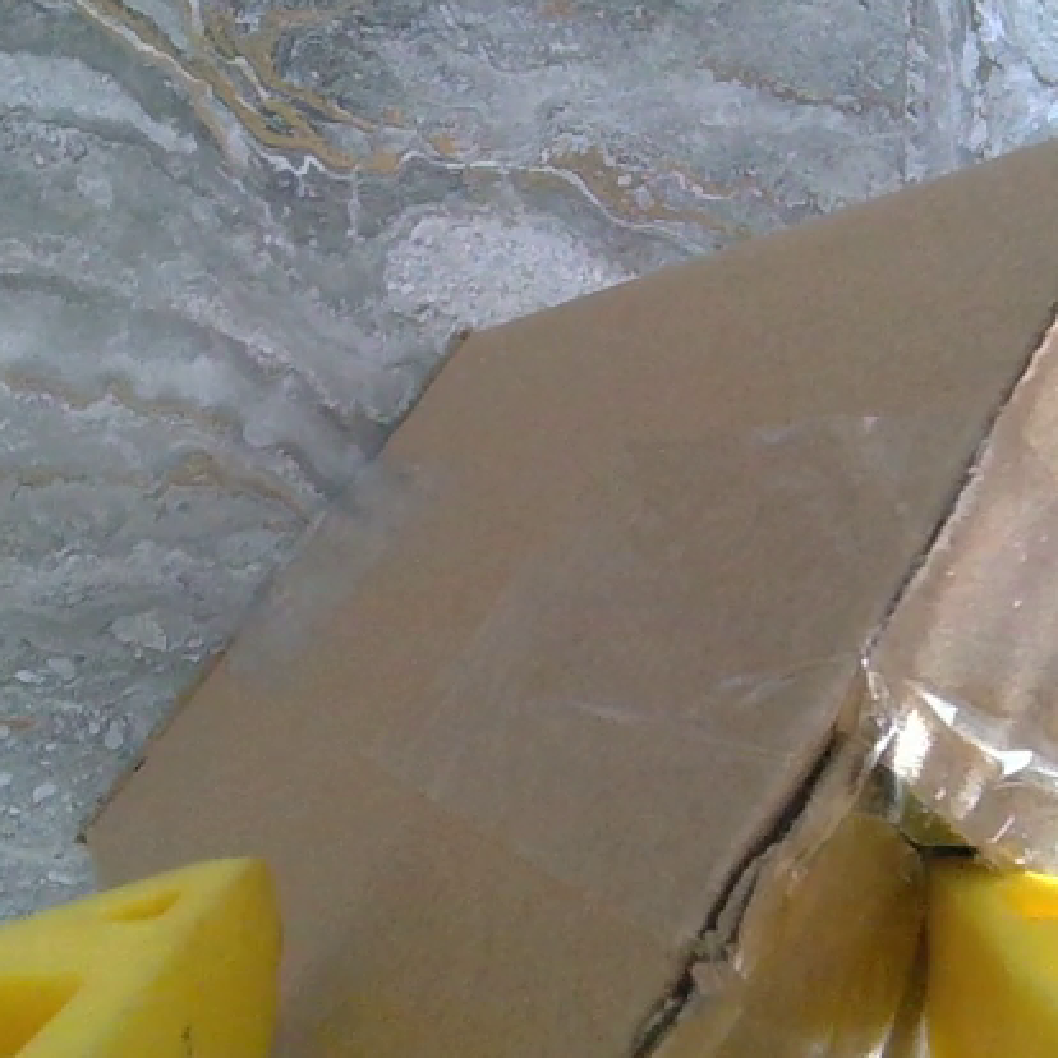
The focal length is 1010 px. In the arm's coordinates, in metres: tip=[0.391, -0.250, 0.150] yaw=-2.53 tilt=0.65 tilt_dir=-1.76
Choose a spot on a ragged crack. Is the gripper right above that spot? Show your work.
Ragged crack: at (716, 926)
Where the gripper would land: (578, 910)
Gap right in the image ≈ -0.002 m
Gap up in the image ≈ 0.008 m
Image right, in the arm's axes = (cos(yaw), sin(yaw)) = (cos(-2.53), sin(-2.53)) = (-0.819, -0.574)
Image up, in the arm's axes = (-sin(yaw), cos(yaw)) = (0.574, -0.819)
Move = gap right · image right + gap up · image up = -0.002 · (-0.819, -0.574) + 0.008 · (0.574, -0.819) = (0.006, -0.005) m
New position = tip + move = (0.391, -0.250) + (0.006, -0.005) = (0.397, -0.255) m
Length of the move = √(0.006² + (-0.005)²) = 0.008 m
Lined up (within 0.02 m)? 0.008 < 0.02, so yes
